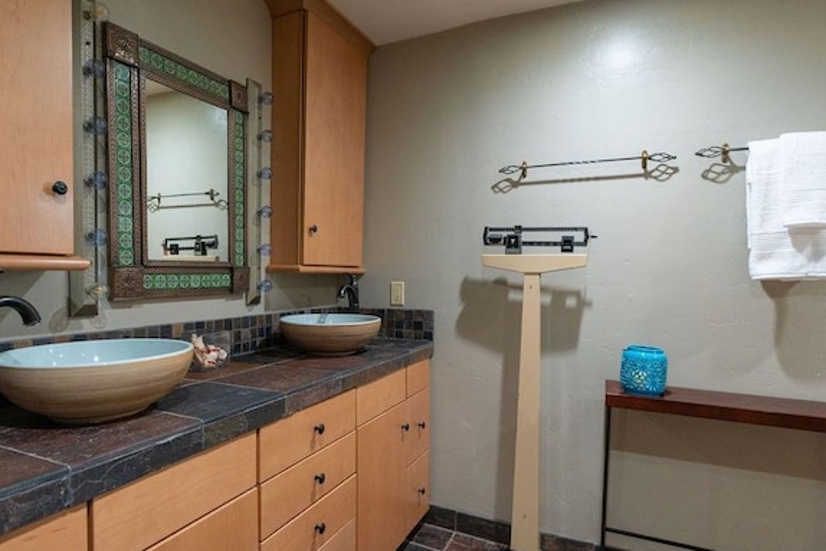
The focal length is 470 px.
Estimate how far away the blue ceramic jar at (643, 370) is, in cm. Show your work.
Opposite edges: (643, 345), (643, 396)
True span ~ 18.3 cm
Apparent span = 396 - 345 = 51 px
Depth = focal length * true span / apparent span = 470 * 18.3 / 51 = 168.6 cm
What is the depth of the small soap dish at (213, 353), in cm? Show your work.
Opposite edges: (190, 339), (231, 339)
True span ~ 14.0 cm
Apparent span = 231 - 190 = 41 px
Depth = focal length * true span / apparent span = 470 * 14.0 / 41 = 160.5 cm
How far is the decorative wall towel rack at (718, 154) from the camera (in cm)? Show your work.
Opposite edges: (695, 151), (747, 151)
True span ~ 19.5 cm
Apparent span = 747 - 695 = 52 px
Depth = focal length * true span / apparent span = 470 * 19.5 / 52 = 176.2 cm
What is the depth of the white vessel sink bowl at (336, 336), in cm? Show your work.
Opposite edges: (279, 328), (381, 328)
True span ~ 39.1 cm
Apparent span = 381 - 279 = 102 px
Depth = focal length * true span / apparent span = 470 * 39.1 / 102 = 180.2 cm
